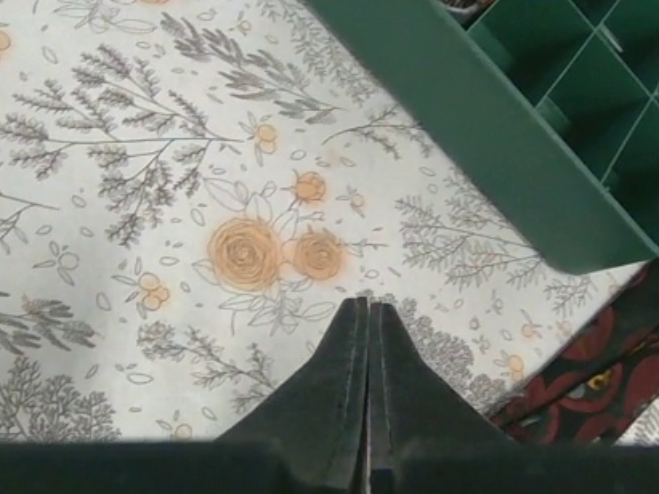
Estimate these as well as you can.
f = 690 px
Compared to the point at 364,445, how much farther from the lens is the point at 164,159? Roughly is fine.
28 cm
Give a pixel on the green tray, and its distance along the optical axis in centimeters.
454,93, 39 cm
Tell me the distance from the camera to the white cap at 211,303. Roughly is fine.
No white cap in view, so I can't say.
